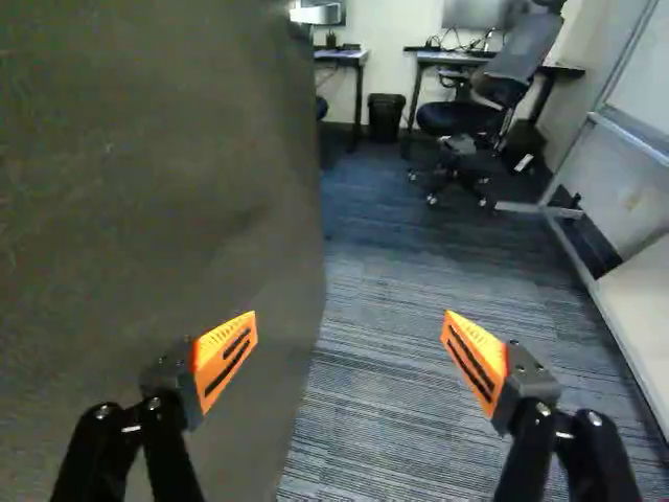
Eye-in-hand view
**Pick the nearer of the carpet at (x=397, y=419) and the wastebasket at (x=386, y=116).
[1] the wastebasket [2] the carpet**
2

**How far from the camera would you say the monitor at (x=476, y=14) is?
[1] 98 cm [2] 51 cm [3] 27 cm [4] 188 cm**
4

**Estimate the camera's range to the counter at (x=448, y=59).
[1] 284 cm [2] 181 cm**
2

**Between the spot at pixel (x=424, y=345) and the spot at pixel (x=490, y=454), which is at greater depth?
[1] the spot at pixel (x=490, y=454) [2] the spot at pixel (x=424, y=345)**
2

**Tell me the distance from the viewpoint to the spot at pixel (x=492, y=317).
[1] 114 cm [2] 465 cm [3] 230 cm**
1

**Determine whether the spot at pixel (x=214, y=131) is located at a distance greater than 40 cm from the camera.
[1] Yes [2] No**
2

